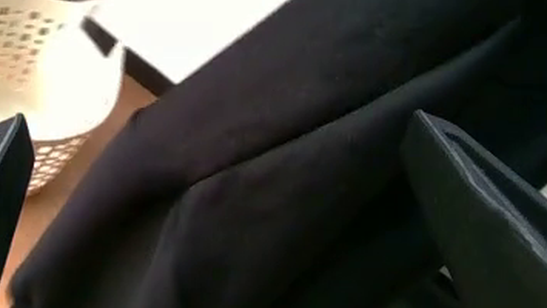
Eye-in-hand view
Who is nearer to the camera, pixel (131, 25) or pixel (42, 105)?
pixel (42, 105)

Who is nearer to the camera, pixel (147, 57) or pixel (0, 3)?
pixel (0, 3)

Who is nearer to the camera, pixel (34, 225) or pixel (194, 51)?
pixel (34, 225)

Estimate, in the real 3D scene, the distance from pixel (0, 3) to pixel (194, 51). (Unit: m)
roughly 0.55 m

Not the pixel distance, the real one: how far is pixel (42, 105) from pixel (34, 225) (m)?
roughly 0.29 m

